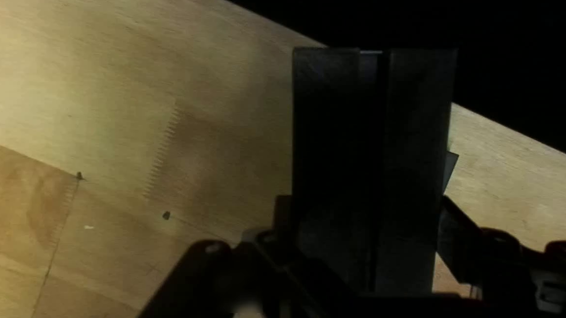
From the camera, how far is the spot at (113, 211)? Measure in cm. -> 25.5 cm
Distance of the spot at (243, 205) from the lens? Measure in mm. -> 250 mm
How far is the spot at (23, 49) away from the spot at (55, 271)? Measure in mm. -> 155 mm
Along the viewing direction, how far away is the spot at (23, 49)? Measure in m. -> 0.243 m
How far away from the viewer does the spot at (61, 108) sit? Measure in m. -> 0.247 m
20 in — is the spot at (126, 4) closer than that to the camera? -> yep
